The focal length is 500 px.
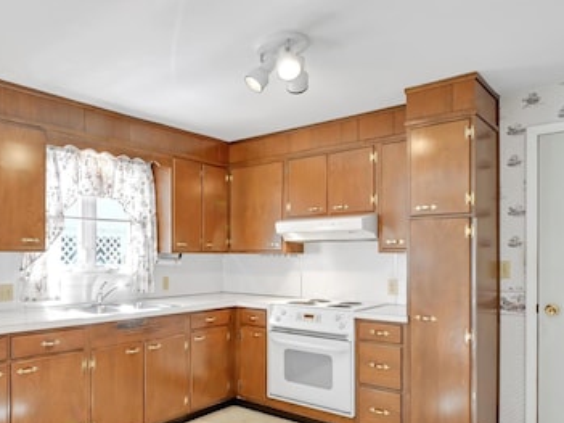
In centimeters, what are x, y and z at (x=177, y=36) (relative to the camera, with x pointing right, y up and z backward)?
(-54, 88, -256)

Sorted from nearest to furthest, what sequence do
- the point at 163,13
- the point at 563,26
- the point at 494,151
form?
the point at 163,13, the point at 563,26, the point at 494,151

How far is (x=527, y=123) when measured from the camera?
383 centimetres

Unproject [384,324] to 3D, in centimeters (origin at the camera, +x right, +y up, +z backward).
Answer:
(69, -80, -366)

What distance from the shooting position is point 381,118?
409 centimetres

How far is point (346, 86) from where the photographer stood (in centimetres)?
350

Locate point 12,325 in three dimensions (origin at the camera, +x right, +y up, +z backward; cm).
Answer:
(-155, -65, -264)

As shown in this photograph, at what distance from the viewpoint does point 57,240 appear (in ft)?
11.5

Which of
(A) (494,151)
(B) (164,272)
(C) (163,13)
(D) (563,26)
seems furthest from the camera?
(B) (164,272)

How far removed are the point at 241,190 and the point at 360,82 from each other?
5.86 ft

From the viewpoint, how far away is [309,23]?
2524mm

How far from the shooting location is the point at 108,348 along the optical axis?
10.5ft

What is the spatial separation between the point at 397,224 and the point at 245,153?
1.66 meters

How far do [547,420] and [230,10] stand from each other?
3304 mm

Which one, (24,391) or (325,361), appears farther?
(325,361)

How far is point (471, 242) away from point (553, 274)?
2.34ft

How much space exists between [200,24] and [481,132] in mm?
2013

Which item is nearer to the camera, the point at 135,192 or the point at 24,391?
the point at 24,391

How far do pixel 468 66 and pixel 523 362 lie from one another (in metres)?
2.02

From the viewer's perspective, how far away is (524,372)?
372 centimetres

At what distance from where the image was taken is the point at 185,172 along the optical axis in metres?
4.50

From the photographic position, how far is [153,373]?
3531 millimetres

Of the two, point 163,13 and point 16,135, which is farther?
point 16,135
